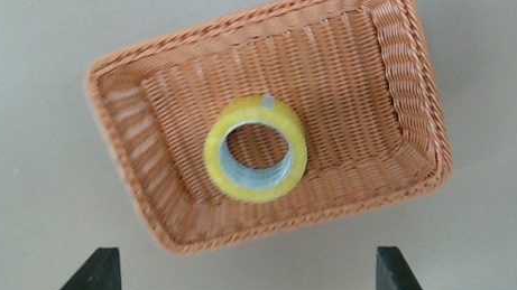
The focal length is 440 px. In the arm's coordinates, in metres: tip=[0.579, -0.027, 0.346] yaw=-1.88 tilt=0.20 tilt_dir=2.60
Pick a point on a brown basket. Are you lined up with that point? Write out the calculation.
Brown basket: pixel (337, 49)
Going straight down, the gripper lands at: (281, 61)
Error right in the image ≈ 0.063 m
Error up in the image ≈ 0.013 m
Image right, in the arm's axes = (cos(yaw), sin(yaw)) = (cos(-1.88), sin(-1.88)) = (-0.304, -0.953)
Image up, in the arm's axes = (-sin(yaw), cos(yaw)) = (0.953, -0.304)
Move = error right × image right + error up × image up = 0.063 × (-0.304, -0.953) + 0.013 × (0.953, -0.304) = (-0.007, -0.064) m
Target = tip + move = (0.579, -0.027) + (-0.007, -0.064) = (0.572, -0.091) m
Distance to move = √((-0.007)² + (-0.064)²) = 0.064 m
Lined up (within 0.02 m)? 0.064 ≥ 0.02, so no
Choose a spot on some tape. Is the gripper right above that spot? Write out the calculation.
Tape: pixel (247, 184)
Going straight down, the gripper lands at: (281, 61)
Error right in the image ≈ -0.040 m
Error up in the image ≈ -0.131 m
Image right, in the arm's axes = (cos(yaw), sin(yaw)) = (cos(-1.88), sin(-1.88)) = (-0.304, -0.953)
Image up, in the arm's axes = (-sin(yaw), cos(yaw)) = (0.953, -0.304)
Move = error right × image right + error up × image up = -0.040 × (-0.304, -0.953) + (-0.131) × (0.953, -0.304) = (-0.113, 0.078) m
Target = tip + move = (0.579, -0.027) + (-0.113, 0.078) = (0.466, 0.051) m
Distance to move = √((-0.113)² + 0.078²) = 0.137 m
Lined up (within 0.02 m)? 0.137 ≥ 0.02, so no
